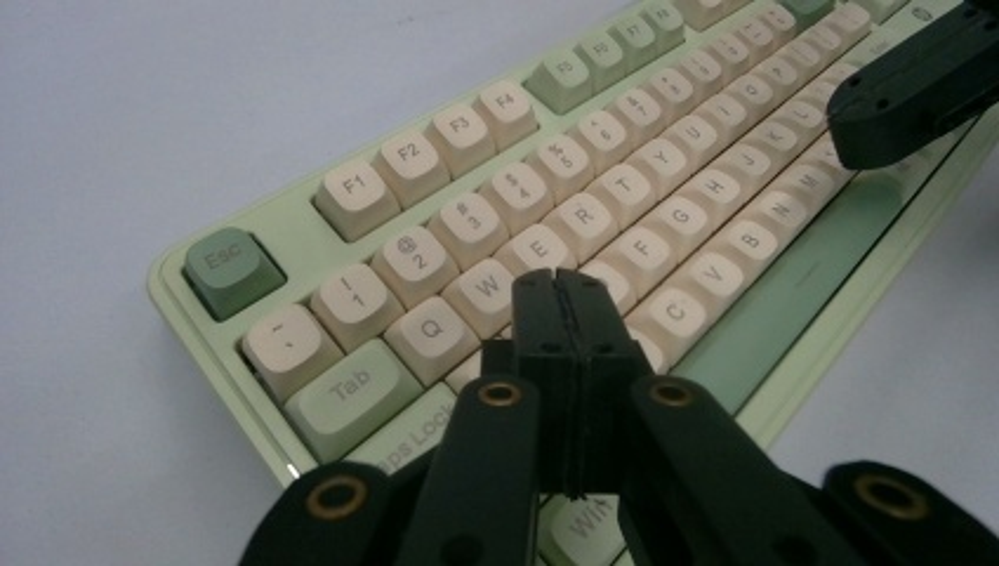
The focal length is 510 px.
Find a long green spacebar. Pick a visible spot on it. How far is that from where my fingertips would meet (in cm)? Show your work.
Where the fingertips would meet: at (546, 312), depth ≈ 11.2 cm
Long green spacebar: at (729, 362), depth ≈ 13.2 cm
Forward = object depth − fingertip depth = 13.2 − 11.2 = 2.0 cm
Right of the fingertips ≈ 5.0 cm
Down from the fingertips ≈ 1.4 cm
Total distance = √(forward² + right² + down²) = √(2.0² + 5.0² + 1.4²) = 5.6 cm
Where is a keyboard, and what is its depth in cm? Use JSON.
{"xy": [632, 163], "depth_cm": 16.6}
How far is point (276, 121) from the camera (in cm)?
20.5
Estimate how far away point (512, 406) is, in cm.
6.9
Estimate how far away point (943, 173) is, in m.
0.185
